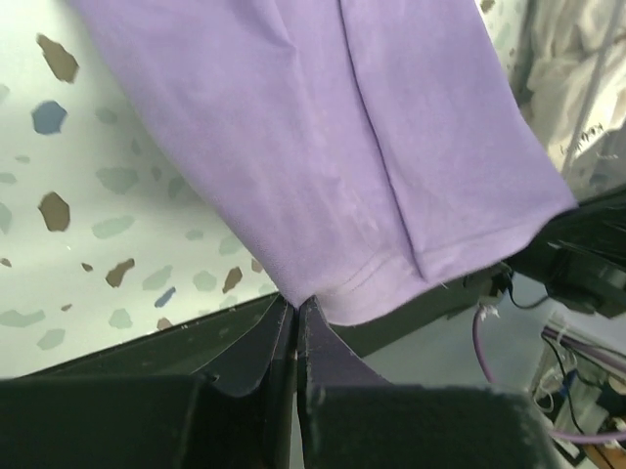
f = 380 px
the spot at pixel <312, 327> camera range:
4 in
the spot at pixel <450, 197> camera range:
10 in
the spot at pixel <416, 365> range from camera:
19 in
